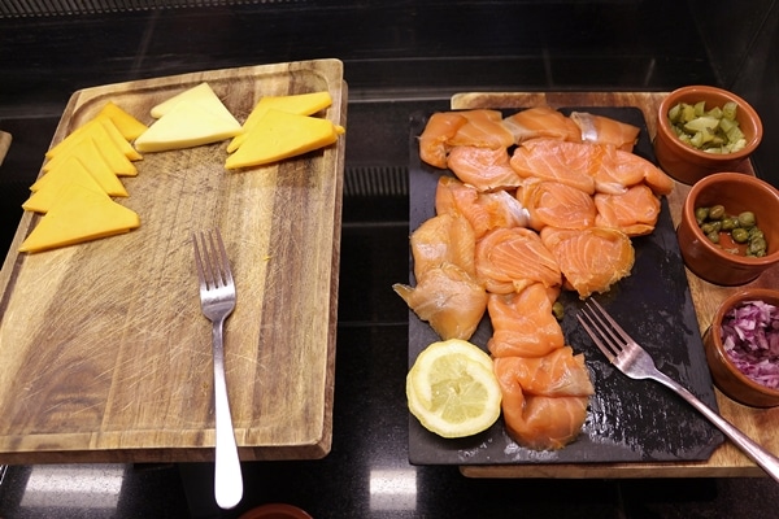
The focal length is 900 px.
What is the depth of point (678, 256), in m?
0.633
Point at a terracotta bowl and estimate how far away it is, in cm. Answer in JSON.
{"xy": [693, 157], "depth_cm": 64.8}
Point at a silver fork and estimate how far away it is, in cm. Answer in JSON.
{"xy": [218, 315], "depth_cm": 58.5}
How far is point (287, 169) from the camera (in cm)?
65.5
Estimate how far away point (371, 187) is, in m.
0.752
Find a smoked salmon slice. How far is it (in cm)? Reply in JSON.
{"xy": [548, 374], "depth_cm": 57.3}
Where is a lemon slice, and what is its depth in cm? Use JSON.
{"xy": [453, 389], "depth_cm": 56.1}
